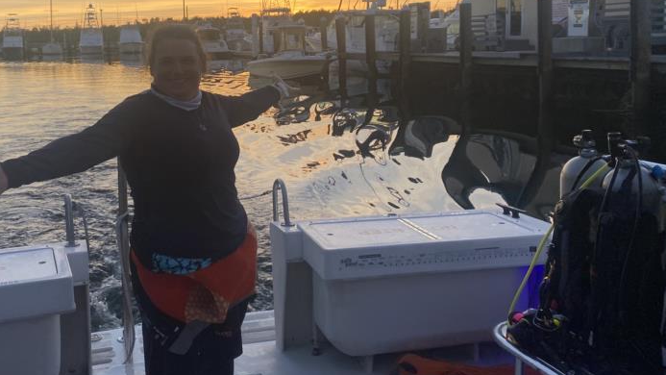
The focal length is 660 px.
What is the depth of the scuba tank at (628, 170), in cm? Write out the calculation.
Opposite edges: (610, 133), (660, 217)
Physical span ≈ 27.8 cm
Span in pixels = sqrt((660 - 610)^2 + (217 - 133)^2) = 98 px
Distance = focal length * physical span / span in pixels = 660 * 27.8 / 98 = 187.2 cm
